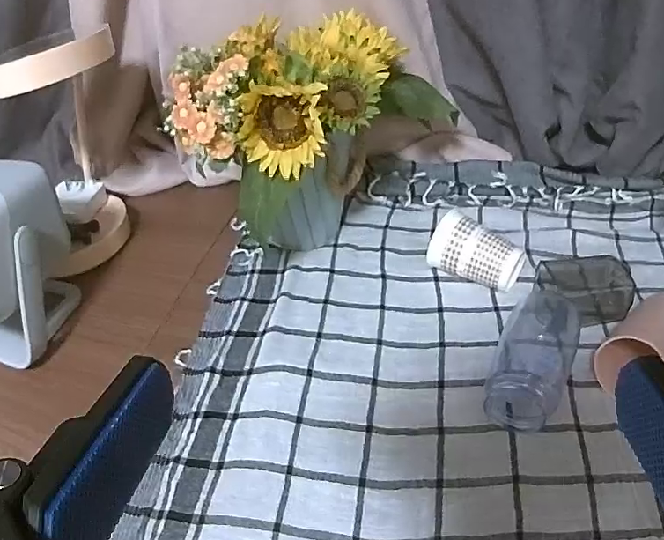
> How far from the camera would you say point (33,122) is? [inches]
33.0in
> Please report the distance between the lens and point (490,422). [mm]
439mm
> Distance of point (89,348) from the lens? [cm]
54.9cm
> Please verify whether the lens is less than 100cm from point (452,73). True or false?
True
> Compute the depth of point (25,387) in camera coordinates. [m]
0.501m
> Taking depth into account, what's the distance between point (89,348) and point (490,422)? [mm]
415mm
